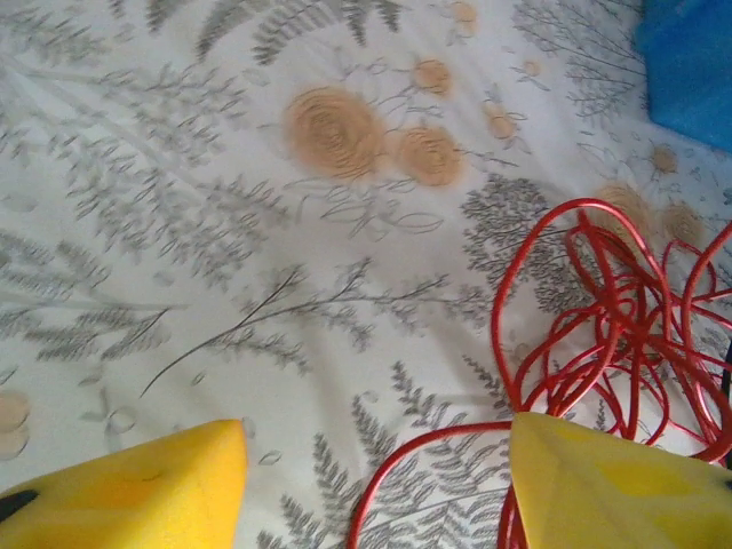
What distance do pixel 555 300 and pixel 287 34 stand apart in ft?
0.516

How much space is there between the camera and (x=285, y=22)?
17.9 centimetres

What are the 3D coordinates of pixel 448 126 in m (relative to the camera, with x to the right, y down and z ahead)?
(0.035, -0.065, 0.195)

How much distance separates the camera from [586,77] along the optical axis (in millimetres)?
232

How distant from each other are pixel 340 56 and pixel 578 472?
17.4cm

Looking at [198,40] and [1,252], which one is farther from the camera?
[198,40]

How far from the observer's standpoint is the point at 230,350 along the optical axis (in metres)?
0.145

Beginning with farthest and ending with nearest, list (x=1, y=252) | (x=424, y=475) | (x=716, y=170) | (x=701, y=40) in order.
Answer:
(x=716, y=170)
(x=701, y=40)
(x=424, y=475)
(x=1, y=252)

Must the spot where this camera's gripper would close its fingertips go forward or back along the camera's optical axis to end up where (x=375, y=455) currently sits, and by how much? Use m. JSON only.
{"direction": "forward", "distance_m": 0.060}

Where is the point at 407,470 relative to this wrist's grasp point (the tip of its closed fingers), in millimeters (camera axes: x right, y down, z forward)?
(11, 34, 62)

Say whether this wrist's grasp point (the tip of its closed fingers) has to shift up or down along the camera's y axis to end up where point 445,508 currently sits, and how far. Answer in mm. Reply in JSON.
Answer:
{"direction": "down", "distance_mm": 49}

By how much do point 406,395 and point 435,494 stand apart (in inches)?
1.42

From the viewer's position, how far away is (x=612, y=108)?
0.766 feet

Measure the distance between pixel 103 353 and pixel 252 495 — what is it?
63mm

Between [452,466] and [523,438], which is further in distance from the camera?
[452,466]

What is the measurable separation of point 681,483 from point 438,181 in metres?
0.142

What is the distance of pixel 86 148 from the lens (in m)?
0.144

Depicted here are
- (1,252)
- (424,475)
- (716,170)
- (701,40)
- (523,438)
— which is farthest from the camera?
(716,170)

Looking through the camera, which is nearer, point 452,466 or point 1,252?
point 1,252

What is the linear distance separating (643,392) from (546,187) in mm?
103

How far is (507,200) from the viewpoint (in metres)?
0.197

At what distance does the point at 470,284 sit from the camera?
0.594 feet

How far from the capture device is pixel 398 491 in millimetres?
153

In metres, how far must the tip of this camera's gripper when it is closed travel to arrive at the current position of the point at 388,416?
0.066

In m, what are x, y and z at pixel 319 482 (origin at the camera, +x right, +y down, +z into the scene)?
(-0.016, 0.068, 0.145)

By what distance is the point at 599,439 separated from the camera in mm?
76

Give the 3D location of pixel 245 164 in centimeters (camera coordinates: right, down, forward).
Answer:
(-4.5, -4.0, 16.1)
